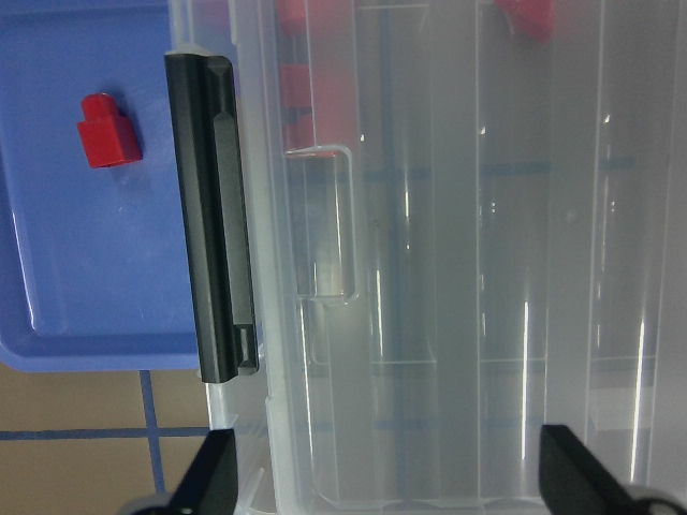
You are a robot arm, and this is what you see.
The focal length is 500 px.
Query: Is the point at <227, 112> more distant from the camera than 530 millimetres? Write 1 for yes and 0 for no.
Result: 0
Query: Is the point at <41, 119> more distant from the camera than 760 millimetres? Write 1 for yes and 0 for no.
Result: 0
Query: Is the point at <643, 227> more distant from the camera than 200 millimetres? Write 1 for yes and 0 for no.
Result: 1
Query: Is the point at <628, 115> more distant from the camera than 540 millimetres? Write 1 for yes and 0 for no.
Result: 0
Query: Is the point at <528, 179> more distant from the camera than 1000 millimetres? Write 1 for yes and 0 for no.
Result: 0
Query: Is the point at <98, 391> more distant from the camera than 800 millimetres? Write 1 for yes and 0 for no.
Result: 0
